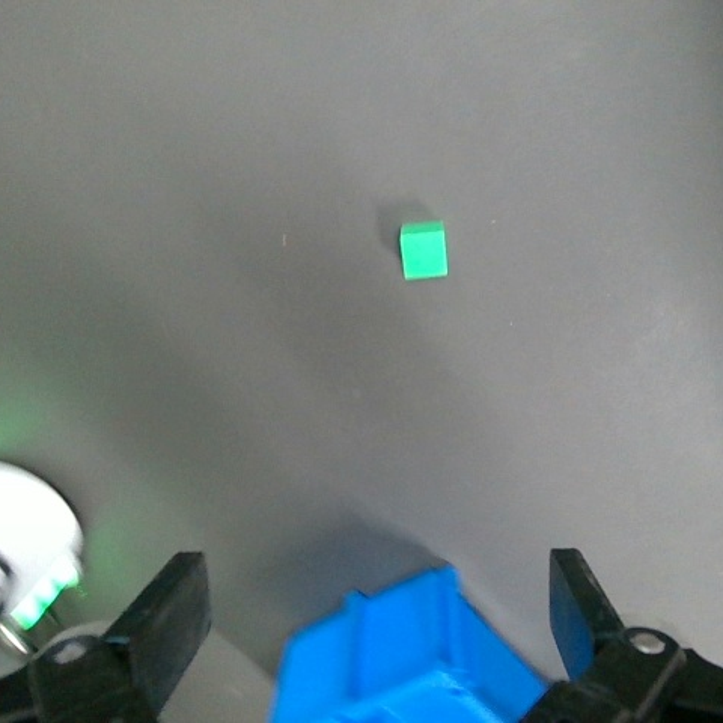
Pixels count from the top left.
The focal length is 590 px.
- What distance is the green cube from the camera at?
A: 0.227 m B: 0.485 m
- B
- the green cube, width
A: 0.018 m B: 0.039 m C: 0.082 m
- B
